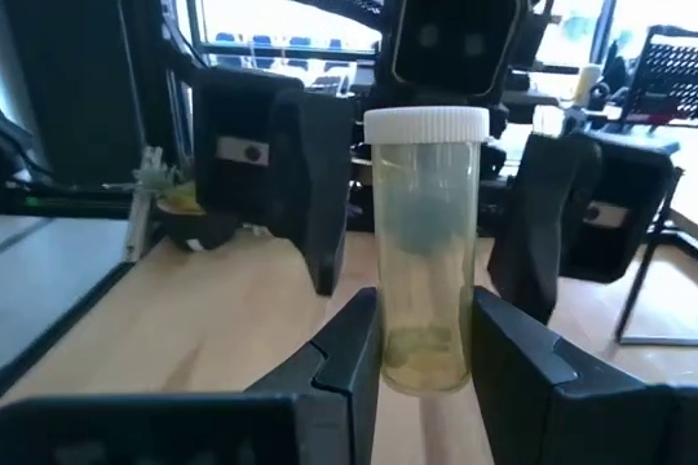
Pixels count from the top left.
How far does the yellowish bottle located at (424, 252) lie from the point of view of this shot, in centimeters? It's roughly 8.9 cm from the lens.
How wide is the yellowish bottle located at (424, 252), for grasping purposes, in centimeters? 2.2 cm wide.
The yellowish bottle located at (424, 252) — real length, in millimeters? That's around 63 mm.
